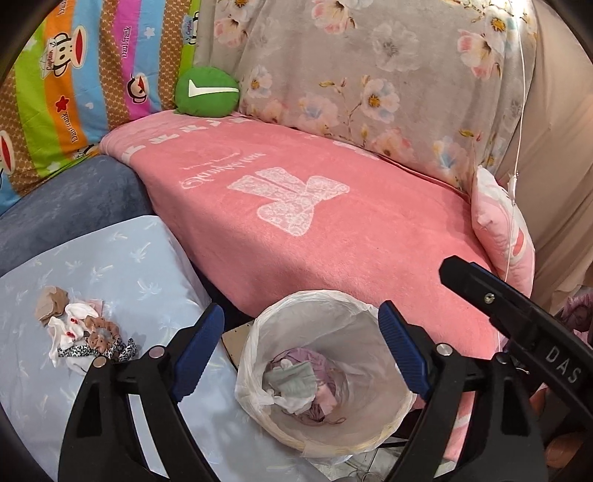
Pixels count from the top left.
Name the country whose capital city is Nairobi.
Kenya
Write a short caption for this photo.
A robot gripper hovers near a lined bin in a cosy room with a pink blanket and floral fabric.
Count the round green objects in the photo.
There is one round green object.
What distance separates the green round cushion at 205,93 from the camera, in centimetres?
87.8 cm
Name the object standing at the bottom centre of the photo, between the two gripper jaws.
It is a bin lined with a white plastic bag, with some fabric items inside.
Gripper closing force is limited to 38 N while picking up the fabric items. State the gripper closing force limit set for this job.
The closing force limit is 38 N.
